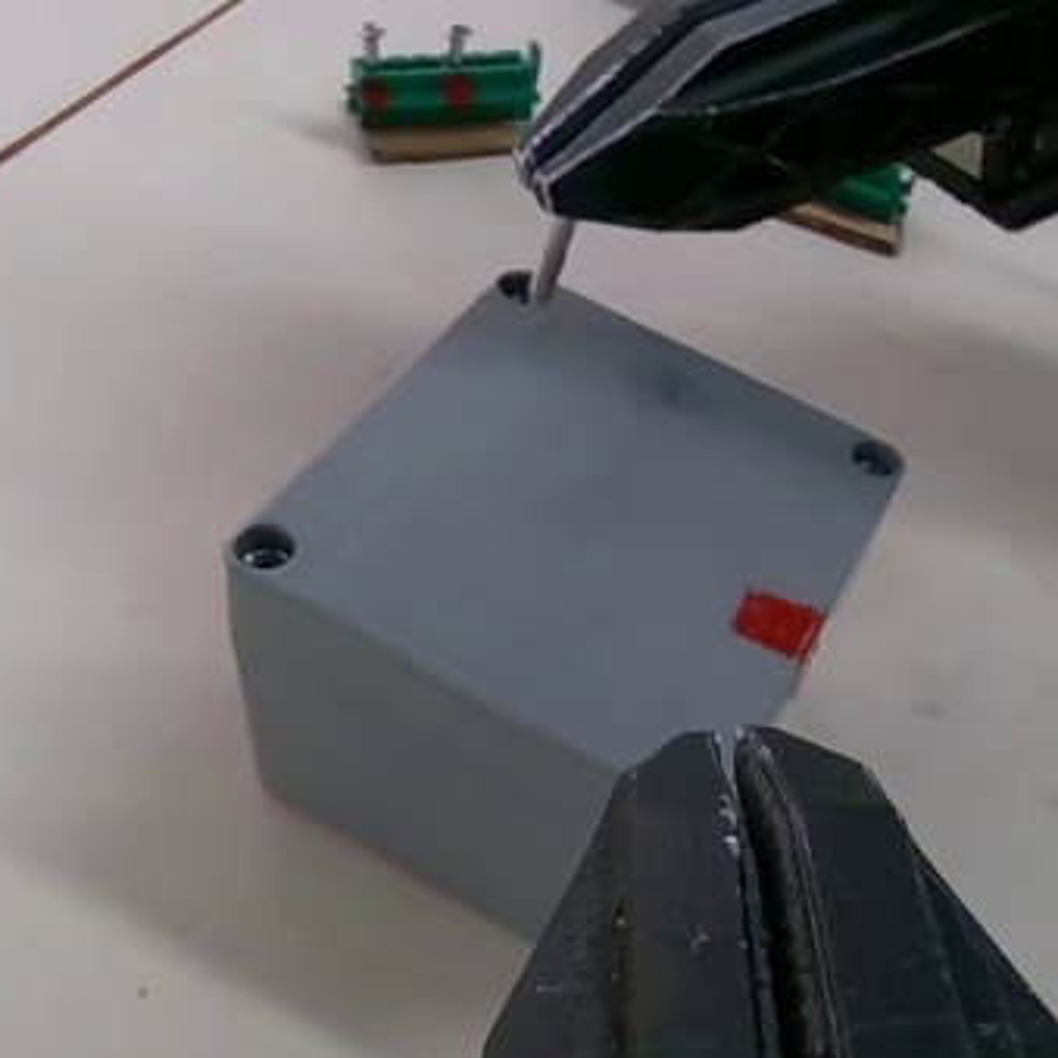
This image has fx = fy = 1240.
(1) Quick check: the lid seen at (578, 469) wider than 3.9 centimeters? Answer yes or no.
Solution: yes
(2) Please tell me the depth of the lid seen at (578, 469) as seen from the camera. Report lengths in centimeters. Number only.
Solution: 17.1
